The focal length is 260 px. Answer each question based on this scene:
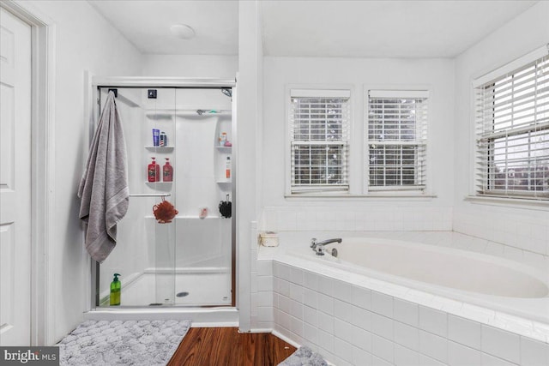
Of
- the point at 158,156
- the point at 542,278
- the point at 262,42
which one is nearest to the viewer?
the point at 542,278

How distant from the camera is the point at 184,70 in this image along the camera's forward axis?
113 inches

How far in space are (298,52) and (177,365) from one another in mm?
2728

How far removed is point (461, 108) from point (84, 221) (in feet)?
11.3

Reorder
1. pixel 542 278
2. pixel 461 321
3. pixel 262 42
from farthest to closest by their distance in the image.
1. pixel 262 42
2. pixel 542 278
3. pixel 461 321

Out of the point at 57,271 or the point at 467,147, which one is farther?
the point at 467,147

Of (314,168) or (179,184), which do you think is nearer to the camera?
(179,184)

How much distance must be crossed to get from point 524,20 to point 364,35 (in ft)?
3.80

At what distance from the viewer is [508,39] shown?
2148 millimetres

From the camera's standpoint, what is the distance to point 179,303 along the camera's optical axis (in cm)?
197

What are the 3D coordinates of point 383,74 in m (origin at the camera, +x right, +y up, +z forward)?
(1.14, 1.14, 2.76)

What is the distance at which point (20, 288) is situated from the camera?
150 cm

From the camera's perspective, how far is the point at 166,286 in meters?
2.01

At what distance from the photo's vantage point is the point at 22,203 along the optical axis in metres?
1.52

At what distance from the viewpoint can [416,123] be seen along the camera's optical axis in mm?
2797

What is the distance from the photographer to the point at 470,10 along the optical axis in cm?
203

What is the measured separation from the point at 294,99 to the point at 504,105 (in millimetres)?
1833

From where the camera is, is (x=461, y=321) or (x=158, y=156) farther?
(x=158, y=156)

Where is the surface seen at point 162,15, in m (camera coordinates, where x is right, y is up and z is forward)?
(-0.94, 1.41, 2.21)

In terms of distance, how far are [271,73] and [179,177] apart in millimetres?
1490

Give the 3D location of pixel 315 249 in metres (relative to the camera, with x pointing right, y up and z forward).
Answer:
(0.30, -0.49, 1.96)

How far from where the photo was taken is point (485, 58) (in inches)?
93.7

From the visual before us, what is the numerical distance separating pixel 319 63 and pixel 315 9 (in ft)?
2.45
